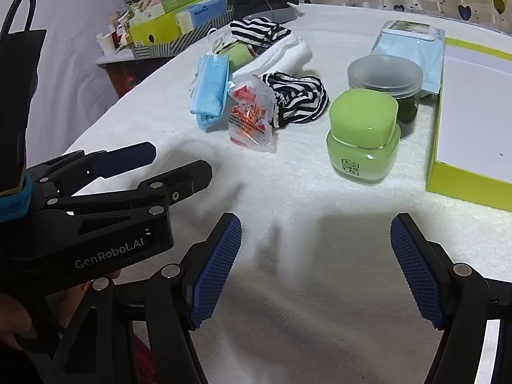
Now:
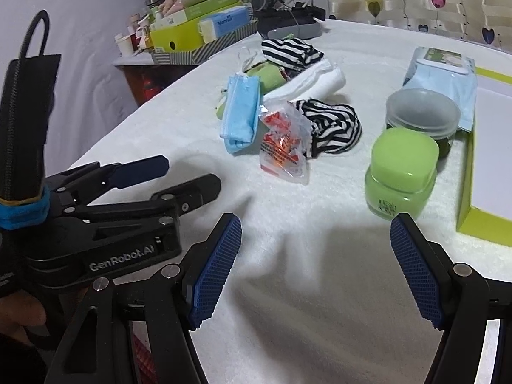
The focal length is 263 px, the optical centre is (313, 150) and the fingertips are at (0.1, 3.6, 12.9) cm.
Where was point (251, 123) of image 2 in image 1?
[220, 98]
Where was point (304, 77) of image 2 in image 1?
[271, 52]
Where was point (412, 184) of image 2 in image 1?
[373, 140]
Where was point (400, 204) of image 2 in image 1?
[362, 161]
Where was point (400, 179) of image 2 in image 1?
[359, 135]
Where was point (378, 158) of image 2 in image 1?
[336, 115]
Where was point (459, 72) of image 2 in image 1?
[425, 39]
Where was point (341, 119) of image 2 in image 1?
[307, 89]
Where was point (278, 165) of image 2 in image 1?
[245, 135]
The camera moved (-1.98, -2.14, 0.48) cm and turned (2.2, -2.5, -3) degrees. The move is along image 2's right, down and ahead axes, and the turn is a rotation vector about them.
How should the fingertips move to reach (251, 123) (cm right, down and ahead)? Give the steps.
In image 1: (220, 98)
Lens distortion: too large to triangulate
Depth by eye ~ 25.1 cm
Right of the camera ~ -6.1 cm
Down from the camera ~ -2.6 cm
Offset = (right, down, depth) - fingertips = (-6.1, -2.6, 25.1) - (0.1, 3.6, 12.9) = (-6.2, -6.2, 12.2) cm
Between the fingers? no
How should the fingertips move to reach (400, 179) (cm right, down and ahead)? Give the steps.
In image 1: (359, 135)
Lens distortion: too large to triangulate
Depth by eye ~ 16.7 cm
Right of the camera ~ 5.7 cm
Down from the camera ~ 1.9 cm
Offset = (right, down, depth) - fingertips = (5.7, 1.9, 16.7) - (0.1, 3.6, 12.9) = (5.6, -1.7, 3.8) cm
Between the fingers? no
